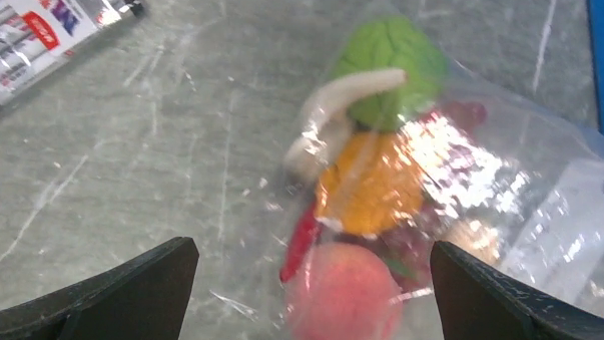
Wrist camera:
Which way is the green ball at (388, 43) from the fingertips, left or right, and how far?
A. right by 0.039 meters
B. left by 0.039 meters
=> A. right by 0.039 meters
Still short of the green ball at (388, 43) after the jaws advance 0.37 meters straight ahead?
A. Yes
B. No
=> B. No
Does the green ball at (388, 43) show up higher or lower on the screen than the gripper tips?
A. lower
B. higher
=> B. higher
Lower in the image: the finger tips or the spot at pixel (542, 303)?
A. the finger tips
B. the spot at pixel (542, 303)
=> B. the spot at pixel (542, 303)
